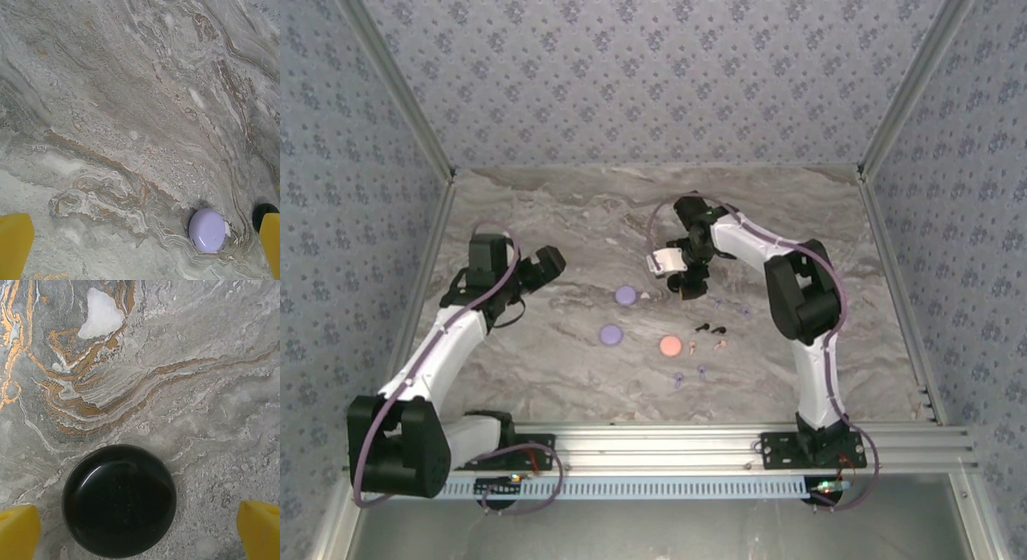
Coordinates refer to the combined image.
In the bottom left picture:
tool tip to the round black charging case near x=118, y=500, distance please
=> about 0.4 inches
